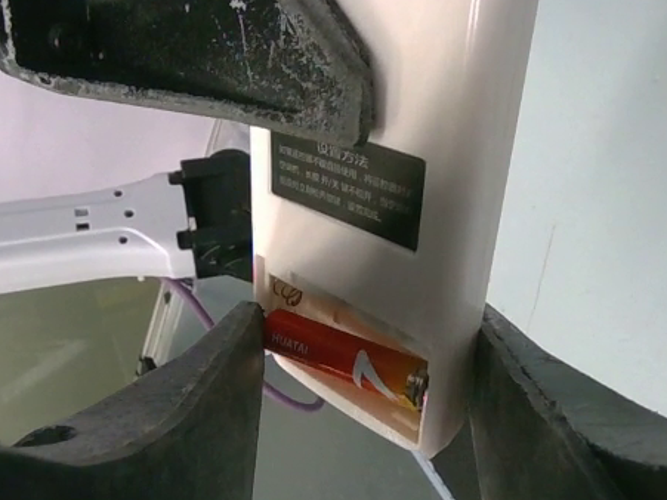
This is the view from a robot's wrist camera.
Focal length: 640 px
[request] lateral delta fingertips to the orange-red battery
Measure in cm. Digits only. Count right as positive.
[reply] 0.3
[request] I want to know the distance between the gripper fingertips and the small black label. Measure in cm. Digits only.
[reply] 4.7
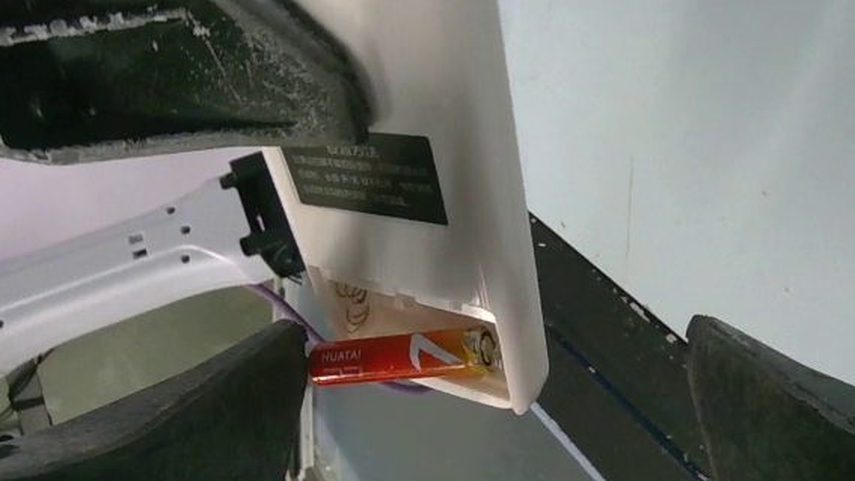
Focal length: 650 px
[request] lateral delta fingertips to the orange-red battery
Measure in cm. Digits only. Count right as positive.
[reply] -1.1
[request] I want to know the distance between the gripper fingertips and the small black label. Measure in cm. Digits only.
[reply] 5.1
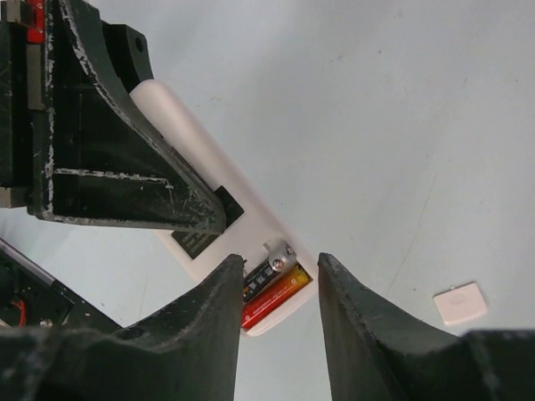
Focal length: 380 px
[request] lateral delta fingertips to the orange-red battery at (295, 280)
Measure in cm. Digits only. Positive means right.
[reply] 0.7
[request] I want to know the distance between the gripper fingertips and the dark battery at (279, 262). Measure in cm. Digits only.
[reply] 3.3
